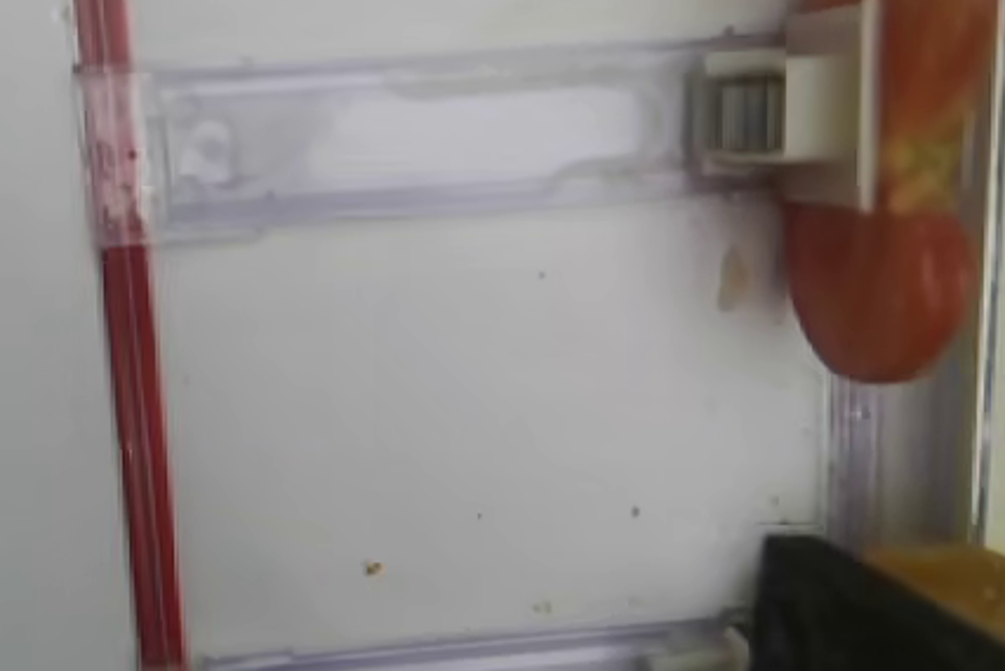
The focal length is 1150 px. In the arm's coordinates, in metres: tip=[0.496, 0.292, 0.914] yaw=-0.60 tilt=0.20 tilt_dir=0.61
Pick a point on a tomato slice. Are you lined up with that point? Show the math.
Tomato slice: pixel (886, 281)
Spot straight below the gripper: (291, 361)
Error right in the picture: about 0.109 m
Error up in the picture: about 0.023 m
Picture right, in the arm's axes = (cos(yaw), sin(yaw)) = (cos(-0.60), sin(-0.60)) = (0.825, -0.565)
Picture up, in the arm's axes = (-sin(yaw), cos(yaw)) = (0.565, 0.825)
Move = error right * picture right + error up * picture up = 0.109 * (0.825, -0.565) + 0.023 * (0.565, 0.825) = (0.103, -0.043) m
Goal = tip + move = (0.496, 0.292) + (0.103, -0.043) = (0.599, 0.249) m
Distance to move = sqrt(0.103^2 + (-0.043)^2) = 0.112 m
Lined up (within 0.02 m)? 0.112 >= 0.02, so no
